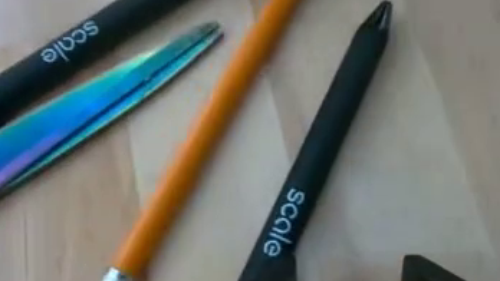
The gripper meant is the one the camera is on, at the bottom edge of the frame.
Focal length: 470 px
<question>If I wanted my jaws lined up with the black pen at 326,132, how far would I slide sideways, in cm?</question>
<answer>0.5 centimeters to the left, roughly.</answer>
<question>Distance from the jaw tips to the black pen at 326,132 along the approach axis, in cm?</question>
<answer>Approx. 2.6 centimeters.</answer>
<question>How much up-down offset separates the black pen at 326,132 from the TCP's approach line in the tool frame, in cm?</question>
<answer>The black pen at 326,132 is 2.8 centimeters up.</answer>
